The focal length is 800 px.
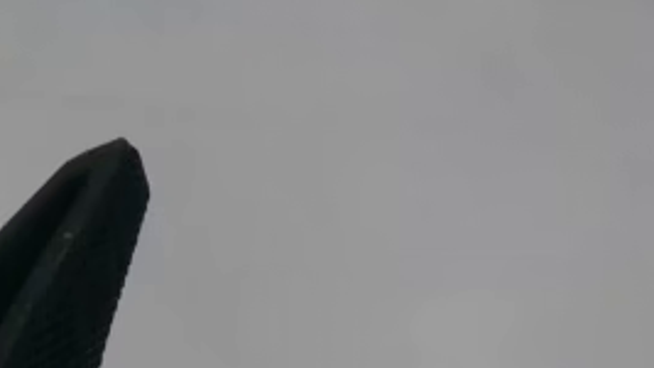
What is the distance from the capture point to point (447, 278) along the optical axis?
0.29m

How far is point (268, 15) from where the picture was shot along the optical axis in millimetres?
405

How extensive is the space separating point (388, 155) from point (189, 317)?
0.369 feet

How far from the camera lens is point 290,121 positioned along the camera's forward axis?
0.34 meters

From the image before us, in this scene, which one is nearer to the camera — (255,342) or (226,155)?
(255,342)

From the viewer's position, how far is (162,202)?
0.30 m

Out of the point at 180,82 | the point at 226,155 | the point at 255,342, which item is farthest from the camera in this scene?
the point at 180,82

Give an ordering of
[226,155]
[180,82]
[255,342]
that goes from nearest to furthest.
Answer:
[255,342] < [226,155] < [180,82]

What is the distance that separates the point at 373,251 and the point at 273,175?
0.179 ft

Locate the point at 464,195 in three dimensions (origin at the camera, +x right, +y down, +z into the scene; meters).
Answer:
(0.056, 0.005, 0.319)

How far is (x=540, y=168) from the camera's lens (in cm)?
33.4

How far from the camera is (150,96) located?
350 millimetres

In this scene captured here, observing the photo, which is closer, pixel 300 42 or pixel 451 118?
pixel 451 118

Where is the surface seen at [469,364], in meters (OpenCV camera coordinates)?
(0.047, 0.060, 0.259)

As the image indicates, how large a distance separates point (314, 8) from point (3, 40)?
0.482 ft

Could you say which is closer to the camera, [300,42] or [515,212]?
[515,212]

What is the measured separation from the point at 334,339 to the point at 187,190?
88mm

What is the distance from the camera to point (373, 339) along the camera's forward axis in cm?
26.4

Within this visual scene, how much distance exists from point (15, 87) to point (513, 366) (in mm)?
235

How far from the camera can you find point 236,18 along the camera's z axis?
1.314 feet

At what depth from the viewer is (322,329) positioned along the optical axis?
26.6 centimetres

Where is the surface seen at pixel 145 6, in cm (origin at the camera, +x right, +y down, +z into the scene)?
(-8.8, -8.7, 40.1)

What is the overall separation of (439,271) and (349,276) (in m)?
0.03
